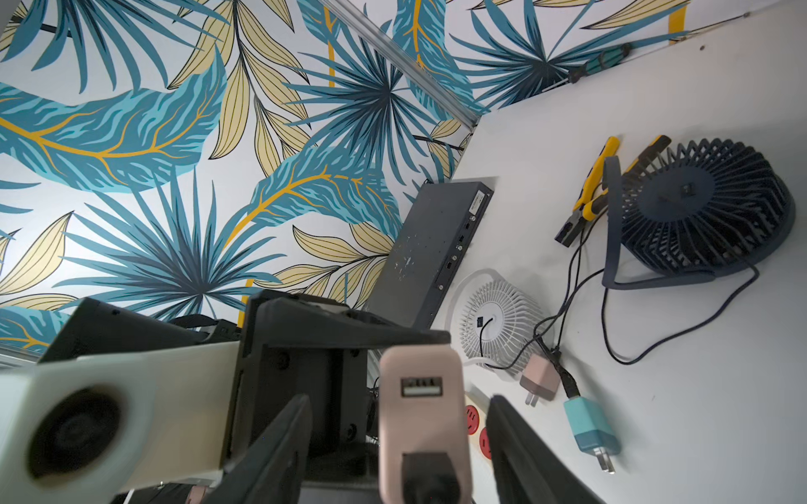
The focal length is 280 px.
Question: With y measured upward from the image's bottom edge, is the y of the teal charger located at (589, 429) greater than the y of the white fan? Return JSON.
Answer: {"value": "no"}

Question: If the true camera distance of the white fan were mistakenly recorded as the distance of the pink USB charger located at (419, 415), would the recorded value for the pink USB charger located at (419, 415) be too high or too low? Return JSON.
Answer: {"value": "too high"}

Question: If the teal charger located at (589, 429) were spun around to face directly toward the pink USB charger located at (419, 415), which side of the picture would it be facing, left or right? Return JSON.
Answer: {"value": "left"}

Question: With x counting up from the image's left edge, would assigning the pink USB charger located at (419, 415)'s x to the teal charger located at (589, 429) by mistake give an x that is too small or too large? Return JSON.
Answer: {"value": "too small"}

Question: Which of the white fan or the teal charger located at (589, 429) leaves more empty space between itself and the top of the image? Return JSON.
Answer: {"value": "the teal charger"}

Question: Judging sizes from this photo as if everything were the same distance away, would you underestimate or overestimate the size of the teal charger located at (589, 429) relative to the pink USB charger located at (419, 415)? Return JSON.
Answer: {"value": "underestimate"}

